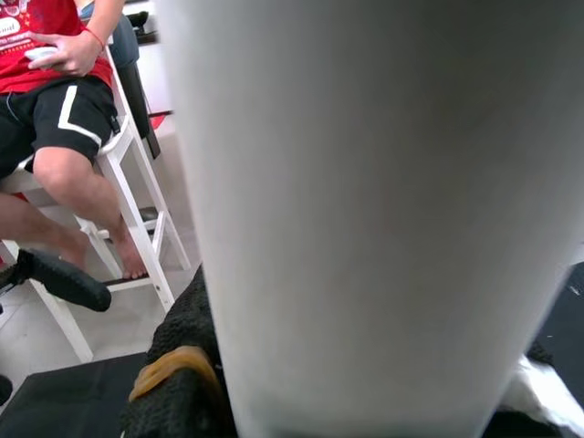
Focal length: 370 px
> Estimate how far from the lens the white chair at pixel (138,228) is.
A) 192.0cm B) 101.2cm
B)
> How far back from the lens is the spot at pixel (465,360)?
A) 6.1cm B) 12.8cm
A)
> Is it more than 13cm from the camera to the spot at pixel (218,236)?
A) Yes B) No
B)
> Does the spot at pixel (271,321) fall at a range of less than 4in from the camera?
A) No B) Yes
B)
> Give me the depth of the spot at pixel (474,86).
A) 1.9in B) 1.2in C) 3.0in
A)
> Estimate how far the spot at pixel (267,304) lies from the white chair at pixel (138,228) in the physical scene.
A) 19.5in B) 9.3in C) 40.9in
C)
